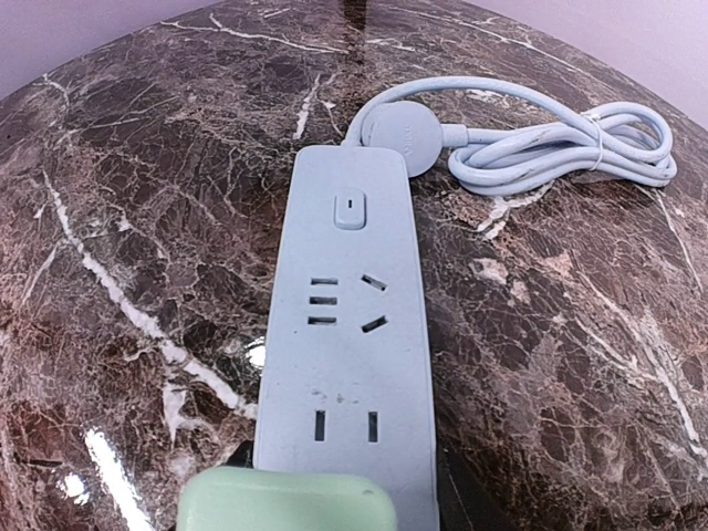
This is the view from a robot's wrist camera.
How do the green plug @ (285, 500) and point (389, 329) compare, which is closer to the camera? Return JSON.
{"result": "green plug @ (285, 500)"}
What distance separates the power strip @ (343, 332) from the camera in centimeters? Return JSON.
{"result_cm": 10.0}
Please report the distance between the lens and point (238, 118). (Unit: centimeters) Return JSON.
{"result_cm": 21.4}
At what distance from the camera does point (520, 458) appear in centimeters? Return JSON.
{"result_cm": 10.3}
